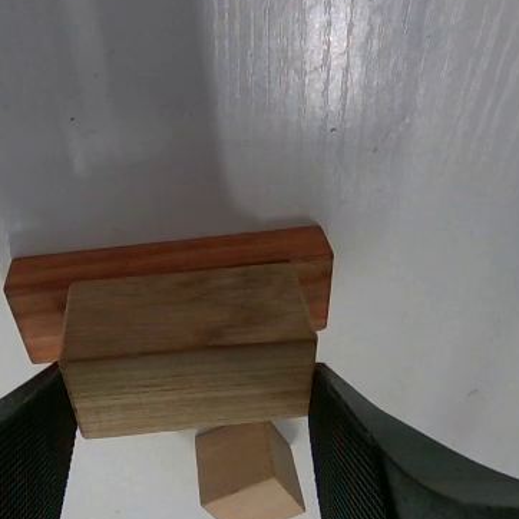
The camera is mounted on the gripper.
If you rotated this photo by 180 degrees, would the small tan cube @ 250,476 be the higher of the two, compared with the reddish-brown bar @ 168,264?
yes
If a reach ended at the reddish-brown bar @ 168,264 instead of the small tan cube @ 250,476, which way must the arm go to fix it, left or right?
right
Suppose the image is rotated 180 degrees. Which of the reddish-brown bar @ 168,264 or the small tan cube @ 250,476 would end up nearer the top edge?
the small tan cube
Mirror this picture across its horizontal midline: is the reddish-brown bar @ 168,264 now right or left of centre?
left
